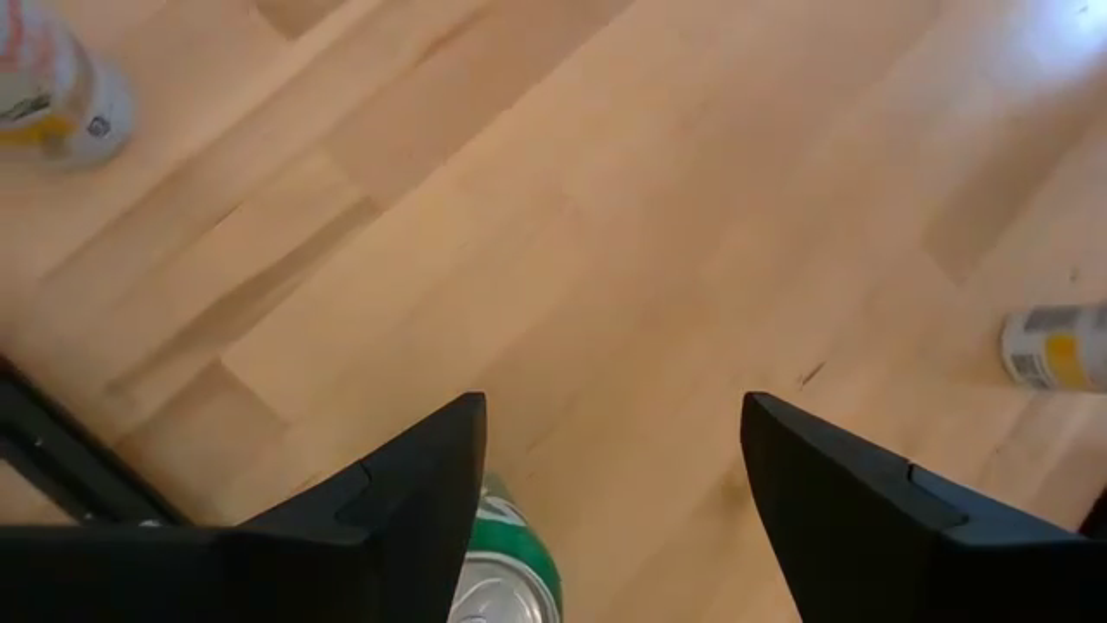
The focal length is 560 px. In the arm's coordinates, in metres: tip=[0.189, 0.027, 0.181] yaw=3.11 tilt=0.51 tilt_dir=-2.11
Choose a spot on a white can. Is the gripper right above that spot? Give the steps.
White can: at (1055, 336)
Where the gripper would land: (482, 386)
Error right in the image ~ 0.347 m
Error up in the image ~ 0.028 m
Image right, in the arm's axes = (cos(yaw), sin(yaw)) = (cos(3.11), sin(3.11)) = (-1.000, 0.032)
Image up, in the arm's axes = (-sin(yaw), cos(yaw)) = (-0.032, -1.000)
Move = error right * image right + error up * image up = 0.347 * (-1.000, 0.032) + 0.028 * (-0.032, -1.000) = (-0.348, -0.017) m
Goal = tip + move = (0.189, 0.027) + (-0.348, -0.017) = (-0.159, 0.010) m
Length of the move = sqrt((-0.348)**2 + (-0.017)**2) = 0.348 m
Lined up (within 0.02 m)? 0.348 >= 0.02, so no
